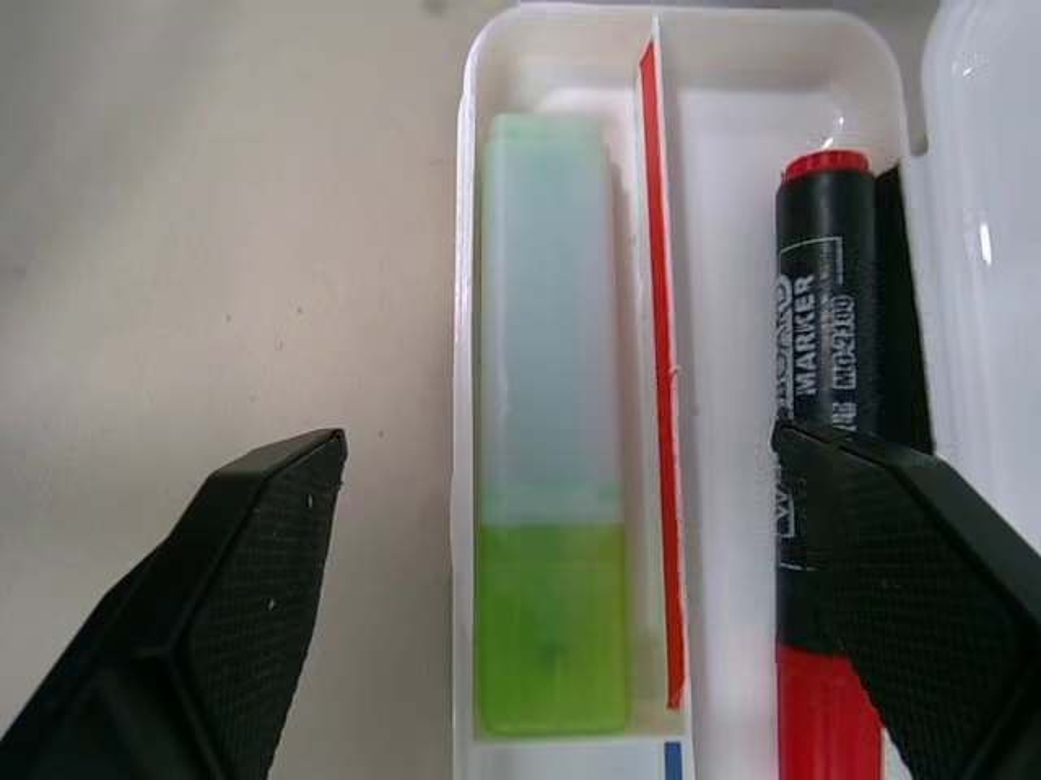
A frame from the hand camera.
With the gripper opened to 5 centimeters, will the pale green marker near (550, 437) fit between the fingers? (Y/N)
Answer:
Y
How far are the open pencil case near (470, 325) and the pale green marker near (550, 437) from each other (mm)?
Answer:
around 27 millimeters
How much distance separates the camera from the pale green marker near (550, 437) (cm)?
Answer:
around 12.5 centimeters
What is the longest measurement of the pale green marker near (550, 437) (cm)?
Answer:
around 12.0 centimeters
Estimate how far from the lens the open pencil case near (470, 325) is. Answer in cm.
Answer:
around 12.7 centimeters
